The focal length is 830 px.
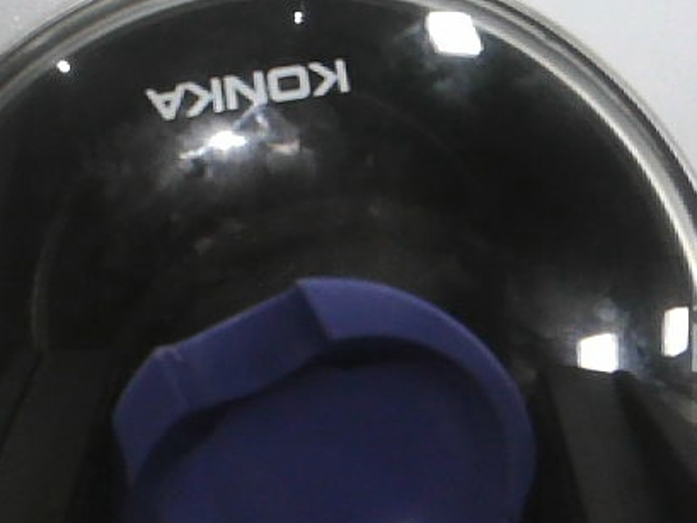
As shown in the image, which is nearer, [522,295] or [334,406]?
[334,406]

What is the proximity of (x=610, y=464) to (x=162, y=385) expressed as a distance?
0.051 meters

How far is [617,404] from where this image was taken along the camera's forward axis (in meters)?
0.103

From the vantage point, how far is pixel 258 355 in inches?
3.84

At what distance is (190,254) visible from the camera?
0.571ft

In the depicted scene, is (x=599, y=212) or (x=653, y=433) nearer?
(x=653, y=433)

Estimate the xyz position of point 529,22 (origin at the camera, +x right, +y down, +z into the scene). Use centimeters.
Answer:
(3.6, -4.8, 16.7)

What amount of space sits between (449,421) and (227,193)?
0.088 metres

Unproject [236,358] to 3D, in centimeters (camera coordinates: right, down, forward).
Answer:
(-1.3, 1.1, 9.8)

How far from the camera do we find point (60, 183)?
0.166 meters

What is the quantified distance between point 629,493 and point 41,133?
0.125 metres

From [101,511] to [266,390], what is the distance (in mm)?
23

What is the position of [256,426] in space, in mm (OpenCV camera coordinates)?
(-11, 20, 101)

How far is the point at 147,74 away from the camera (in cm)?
16.4

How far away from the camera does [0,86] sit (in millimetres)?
158

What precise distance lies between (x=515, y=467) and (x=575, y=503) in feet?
0.036

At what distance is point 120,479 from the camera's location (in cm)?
9.9

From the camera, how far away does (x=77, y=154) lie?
0.166 metres

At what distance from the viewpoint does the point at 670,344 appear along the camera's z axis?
0.176 metres

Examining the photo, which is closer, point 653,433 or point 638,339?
point 653,433

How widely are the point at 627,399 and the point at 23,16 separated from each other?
216 millimetres
